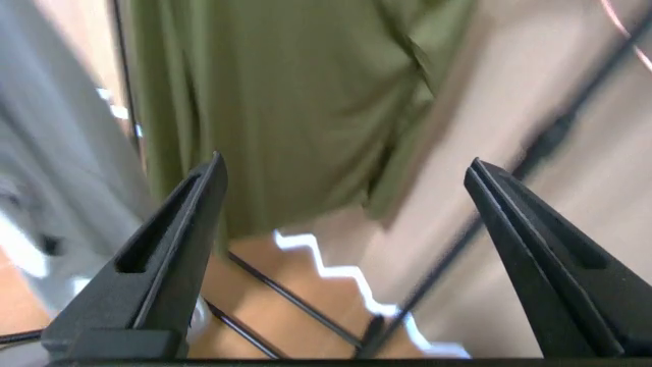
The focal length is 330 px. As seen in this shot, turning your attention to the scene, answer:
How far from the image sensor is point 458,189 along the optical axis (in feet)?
2.21

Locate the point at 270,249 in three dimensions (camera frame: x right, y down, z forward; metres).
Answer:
(-0.156, 0.208, 1.024)

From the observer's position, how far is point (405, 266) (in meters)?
0.91

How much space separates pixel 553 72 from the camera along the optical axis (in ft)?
1.55

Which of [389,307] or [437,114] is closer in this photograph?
[437,114]

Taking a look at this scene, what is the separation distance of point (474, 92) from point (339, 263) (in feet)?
2.18

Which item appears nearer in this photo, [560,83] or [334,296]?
[560,83]

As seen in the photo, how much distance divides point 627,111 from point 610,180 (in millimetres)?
123

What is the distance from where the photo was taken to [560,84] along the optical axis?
47.7 centimetres

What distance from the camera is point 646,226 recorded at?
546mm

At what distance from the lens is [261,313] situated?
90.6 cm

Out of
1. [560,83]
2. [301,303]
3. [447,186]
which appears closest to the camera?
[560,83]

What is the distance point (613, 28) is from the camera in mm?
415

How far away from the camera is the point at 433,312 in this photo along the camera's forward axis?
96.3 cm

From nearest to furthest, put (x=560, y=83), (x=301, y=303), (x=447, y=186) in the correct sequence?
1. (x=560, y=83)
2. (x=447, y=186)
3. (x=301, y=303)

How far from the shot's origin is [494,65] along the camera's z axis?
502 mm

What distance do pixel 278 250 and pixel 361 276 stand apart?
0.879 ft

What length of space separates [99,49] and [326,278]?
2.942ft

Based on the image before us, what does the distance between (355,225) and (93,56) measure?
2.837 feet

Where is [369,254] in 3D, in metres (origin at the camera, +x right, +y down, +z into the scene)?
(0.138, 0.208, 0.954)

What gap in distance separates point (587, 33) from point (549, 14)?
0.175 ft

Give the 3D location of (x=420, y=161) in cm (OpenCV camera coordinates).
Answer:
(20.1, -4.1, 67.5)

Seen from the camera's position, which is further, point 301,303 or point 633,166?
point 301,303
